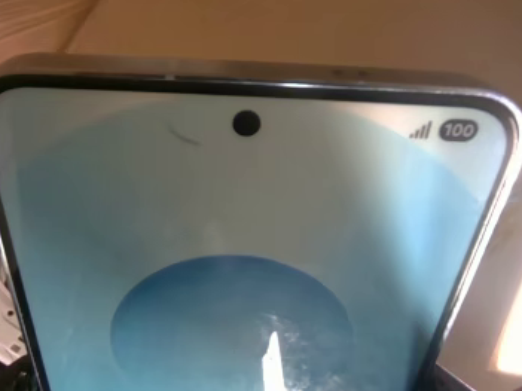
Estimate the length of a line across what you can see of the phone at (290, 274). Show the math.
Real size ≈ 7.0 cm
Endpoints: (6, 262), (468, 282)
Apparent size = √((468 − 6)² + (282 − 262)²) = 462 px
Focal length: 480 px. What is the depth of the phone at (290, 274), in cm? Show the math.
Distance = focal length × real size / apparent size = 480 × 7.0 / 462 = 7.3 cm
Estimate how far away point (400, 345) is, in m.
0.079
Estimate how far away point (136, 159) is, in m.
0.064
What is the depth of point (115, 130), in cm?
6.2
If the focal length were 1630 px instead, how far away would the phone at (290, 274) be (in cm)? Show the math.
Distance = focal length × real size / apparent size = 1630 × 7.0 / 462 = 24.7 cm
